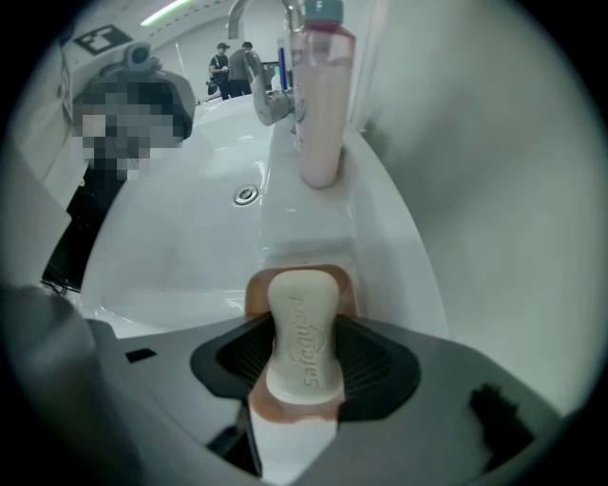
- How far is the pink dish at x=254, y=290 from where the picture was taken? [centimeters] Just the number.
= 10.0
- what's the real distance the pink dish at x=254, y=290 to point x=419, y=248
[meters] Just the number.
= 0.112
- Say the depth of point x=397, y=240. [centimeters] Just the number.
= 7.8
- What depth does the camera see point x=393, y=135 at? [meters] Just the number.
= 0.254
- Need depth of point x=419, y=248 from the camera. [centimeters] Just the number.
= 6.8
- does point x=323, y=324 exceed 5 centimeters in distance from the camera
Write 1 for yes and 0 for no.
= 1
